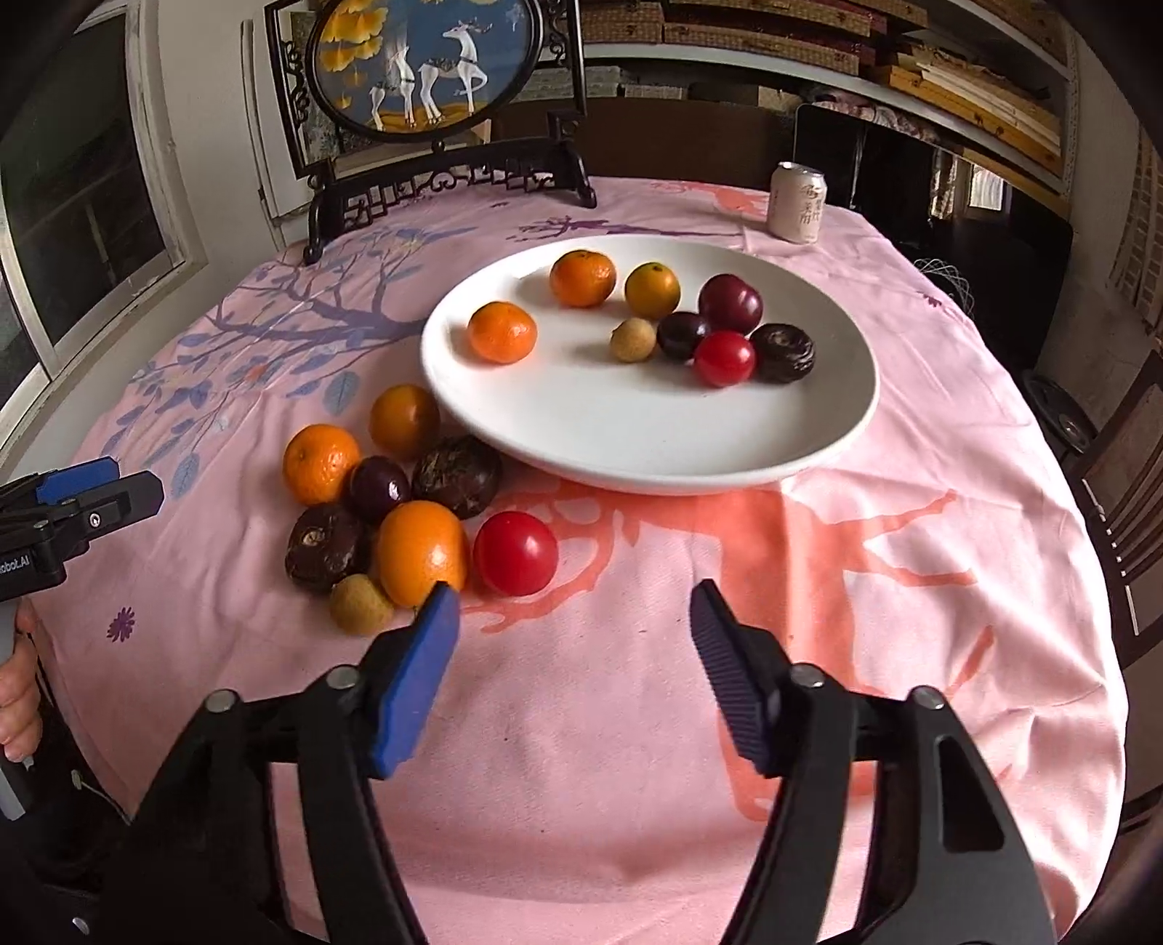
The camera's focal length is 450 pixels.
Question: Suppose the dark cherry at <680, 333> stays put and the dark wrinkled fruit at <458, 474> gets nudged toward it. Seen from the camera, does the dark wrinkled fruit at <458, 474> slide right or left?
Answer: Right.

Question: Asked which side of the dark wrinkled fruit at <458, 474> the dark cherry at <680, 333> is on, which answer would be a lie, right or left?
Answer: Left.

